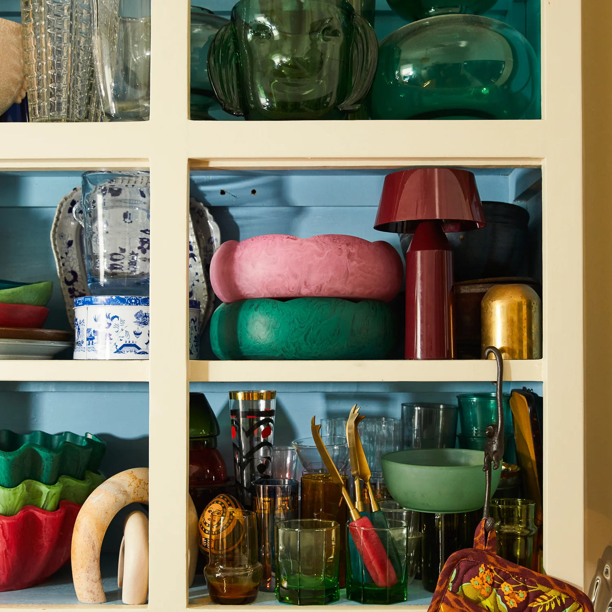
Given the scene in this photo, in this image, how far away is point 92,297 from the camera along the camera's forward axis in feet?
2.73

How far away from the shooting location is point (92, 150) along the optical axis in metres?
0.78

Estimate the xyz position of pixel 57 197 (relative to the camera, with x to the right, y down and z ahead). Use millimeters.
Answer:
(-442, -192, 1081)

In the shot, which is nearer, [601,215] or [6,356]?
[6,356]

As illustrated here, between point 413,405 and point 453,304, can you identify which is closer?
point 453,304

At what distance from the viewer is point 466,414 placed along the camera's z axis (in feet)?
3.17

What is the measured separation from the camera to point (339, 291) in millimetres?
823

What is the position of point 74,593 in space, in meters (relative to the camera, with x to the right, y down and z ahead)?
(-0.31, 0.39, 0.82)

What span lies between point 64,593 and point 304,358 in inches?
17.8

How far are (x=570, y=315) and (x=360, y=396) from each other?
1.36 ft

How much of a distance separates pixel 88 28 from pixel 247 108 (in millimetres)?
255

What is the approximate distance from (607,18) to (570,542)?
0.82 metres

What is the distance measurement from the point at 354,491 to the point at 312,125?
0.50 m

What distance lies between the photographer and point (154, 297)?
759 millimetres

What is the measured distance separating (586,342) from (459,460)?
11.9 inches

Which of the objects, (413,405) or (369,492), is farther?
(413,405)

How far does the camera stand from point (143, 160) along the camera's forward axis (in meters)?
0.78

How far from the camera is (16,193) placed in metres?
1.08

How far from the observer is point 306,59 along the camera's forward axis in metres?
0.79

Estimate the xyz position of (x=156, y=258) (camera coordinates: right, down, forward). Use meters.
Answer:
(-0.19, -0.06, 0.76)

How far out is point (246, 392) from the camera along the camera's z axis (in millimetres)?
924
